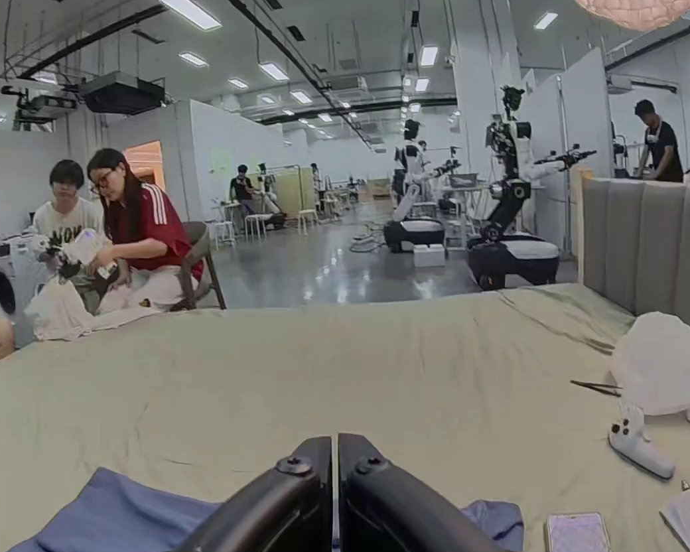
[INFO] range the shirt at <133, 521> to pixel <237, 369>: 46.0 cm
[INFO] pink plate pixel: no pink plate in this image
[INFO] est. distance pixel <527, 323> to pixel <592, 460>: 51.1 cm
